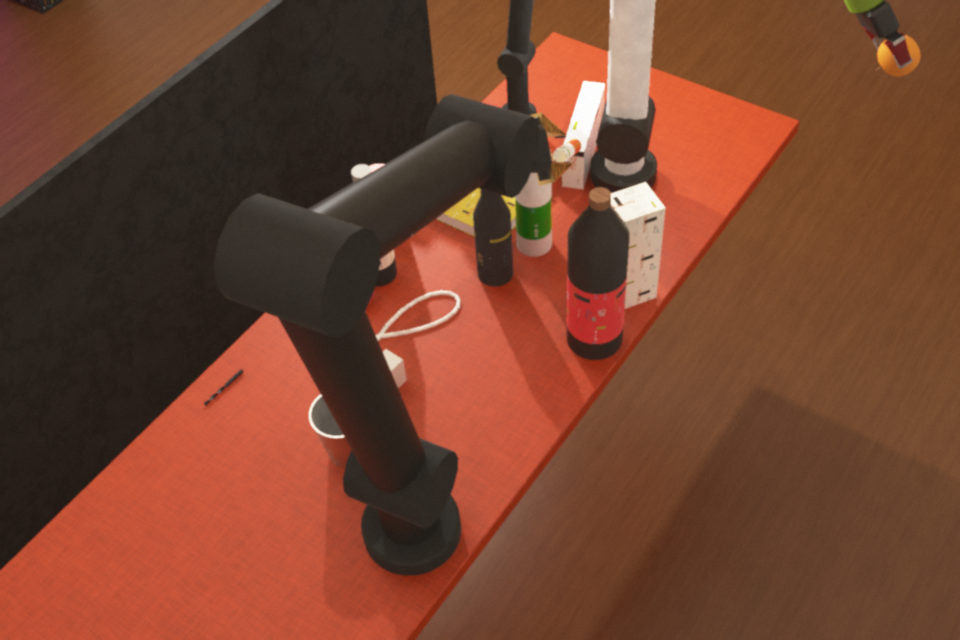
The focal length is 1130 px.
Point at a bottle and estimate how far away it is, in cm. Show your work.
Position in the image: (596, 279)
Edges: (567, 271), (626, 275)
Apparent size = sqrt((626 - 567)^2 + (275 - 271)^2) = 59 px
Physical size ≈ 8.5 cm
Distance = focal length * physical size / apparent size = 1130 * 8.5 / 59 = 162.8 cm
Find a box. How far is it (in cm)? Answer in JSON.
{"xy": [643, 240], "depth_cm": 171.2}
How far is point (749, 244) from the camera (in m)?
2.82
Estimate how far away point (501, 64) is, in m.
2.00
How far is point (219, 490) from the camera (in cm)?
163.9
